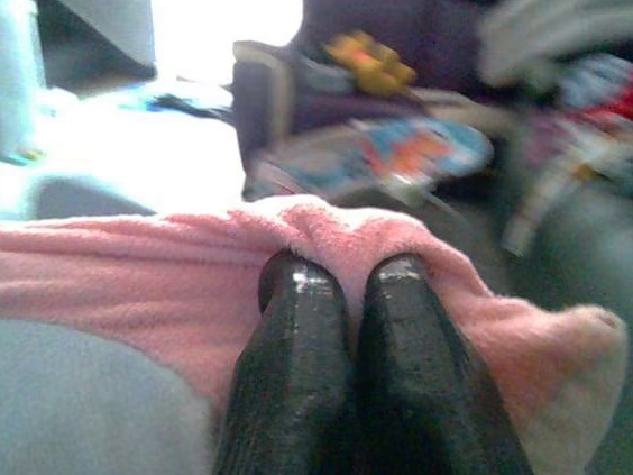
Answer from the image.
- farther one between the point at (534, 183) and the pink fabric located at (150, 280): point at (534, 183)
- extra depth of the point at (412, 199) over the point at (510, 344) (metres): 0.992
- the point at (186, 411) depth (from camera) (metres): 0.086
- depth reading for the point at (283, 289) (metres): 0.074
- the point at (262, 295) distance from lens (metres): 0.089
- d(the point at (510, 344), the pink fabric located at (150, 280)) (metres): 0.077
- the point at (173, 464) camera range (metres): 0.082
